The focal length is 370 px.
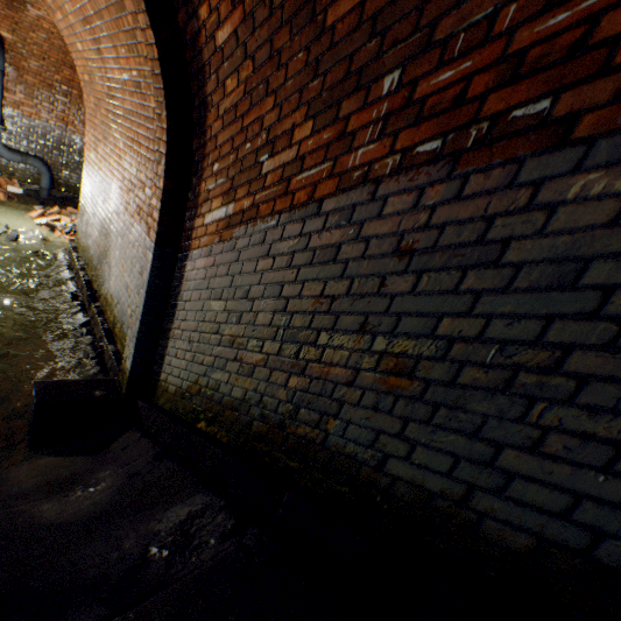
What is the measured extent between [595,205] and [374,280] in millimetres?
776

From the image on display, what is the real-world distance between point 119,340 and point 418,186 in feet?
14.1

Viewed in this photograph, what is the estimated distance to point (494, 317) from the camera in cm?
126

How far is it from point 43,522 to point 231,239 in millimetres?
2160

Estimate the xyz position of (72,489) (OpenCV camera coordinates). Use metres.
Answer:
(-1.73, 1.31, 2.57)

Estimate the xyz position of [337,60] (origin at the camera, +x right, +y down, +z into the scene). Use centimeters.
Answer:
(12, -116, 183)

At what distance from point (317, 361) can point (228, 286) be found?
3.38 feet

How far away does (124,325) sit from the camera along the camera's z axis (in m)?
4.49

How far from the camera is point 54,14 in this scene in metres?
5.75

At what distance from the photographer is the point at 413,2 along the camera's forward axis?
5.00 feet

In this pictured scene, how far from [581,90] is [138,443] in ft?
11.2

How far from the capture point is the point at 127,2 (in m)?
3.00

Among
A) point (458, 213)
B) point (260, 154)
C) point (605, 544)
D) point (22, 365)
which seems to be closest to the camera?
point (605, 544)

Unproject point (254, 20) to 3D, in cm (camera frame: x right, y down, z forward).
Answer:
(-32, -160, 217)

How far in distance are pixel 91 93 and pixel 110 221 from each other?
7.58 feet

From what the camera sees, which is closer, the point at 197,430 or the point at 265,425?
the point at 265,425

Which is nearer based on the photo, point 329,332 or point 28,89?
point 329,332

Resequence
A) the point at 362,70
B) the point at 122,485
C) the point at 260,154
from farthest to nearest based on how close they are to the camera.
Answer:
1. the point at 122,485
2. the point at 260,154
3. the point at 362,70

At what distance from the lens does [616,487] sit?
0.98 metres

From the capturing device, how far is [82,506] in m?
2.35

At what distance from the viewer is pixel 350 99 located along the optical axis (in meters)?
1.78

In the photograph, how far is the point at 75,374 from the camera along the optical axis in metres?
4.42
